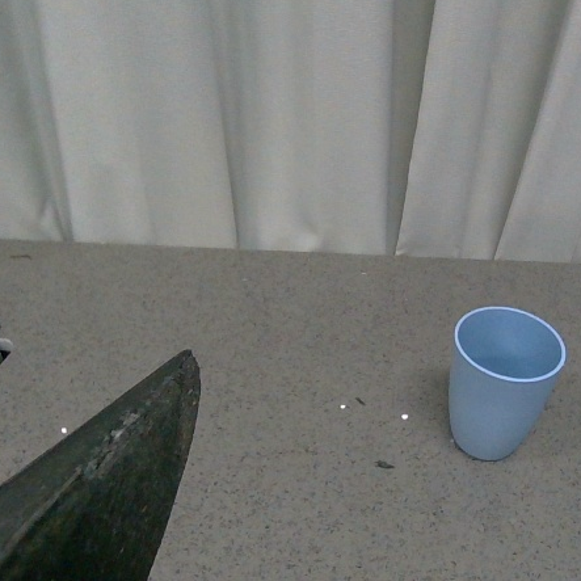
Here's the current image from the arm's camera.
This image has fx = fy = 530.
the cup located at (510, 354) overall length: 117 millimeters
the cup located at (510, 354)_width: 69 millimeters
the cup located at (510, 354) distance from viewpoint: 420 millimeters
